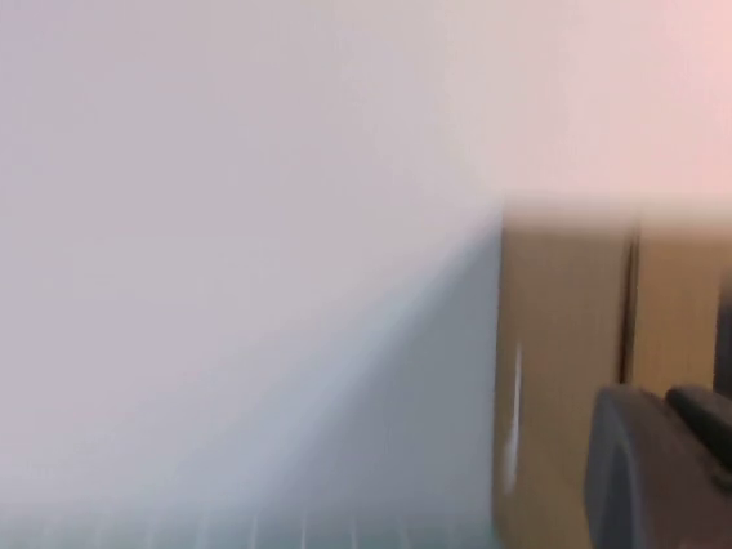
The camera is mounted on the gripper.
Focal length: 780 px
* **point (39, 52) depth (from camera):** 59.9 centimeters
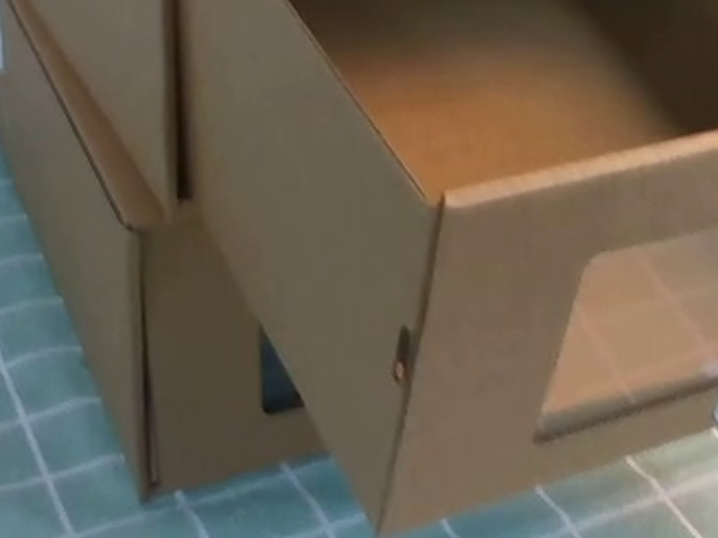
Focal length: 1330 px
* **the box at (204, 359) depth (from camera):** 51.4 centimeters
